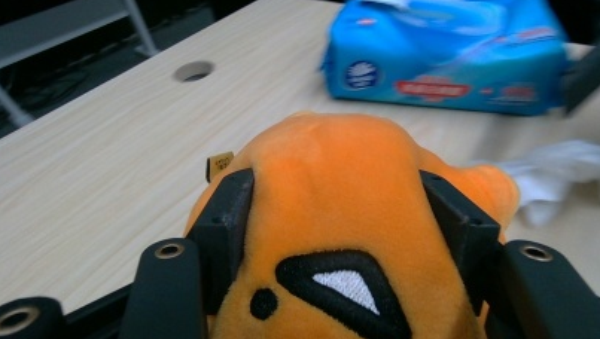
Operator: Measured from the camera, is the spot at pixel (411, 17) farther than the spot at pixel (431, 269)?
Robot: yes
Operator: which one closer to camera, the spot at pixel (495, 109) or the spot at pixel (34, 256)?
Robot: spot at pixel (34, 256)
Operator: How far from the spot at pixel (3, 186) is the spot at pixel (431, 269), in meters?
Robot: 0.36
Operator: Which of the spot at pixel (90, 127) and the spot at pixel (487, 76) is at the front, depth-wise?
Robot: spot at pixel (487, 76)
